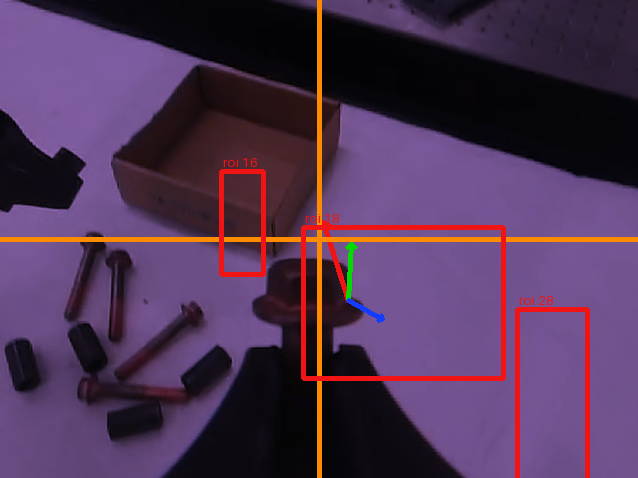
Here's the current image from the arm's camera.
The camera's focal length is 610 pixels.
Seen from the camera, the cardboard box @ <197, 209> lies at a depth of 49.7 centimeters.
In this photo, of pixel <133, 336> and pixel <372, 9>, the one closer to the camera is pixel <133, 336>.
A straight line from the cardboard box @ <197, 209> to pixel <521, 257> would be 27.2 centimeters long.
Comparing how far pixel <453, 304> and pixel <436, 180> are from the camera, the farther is pixel <436, 180>.
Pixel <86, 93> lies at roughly 62.0 centimeters from the camera.
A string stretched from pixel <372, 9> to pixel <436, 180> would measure 20.8 centimeters.
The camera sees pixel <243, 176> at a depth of 55.8 centimeters.
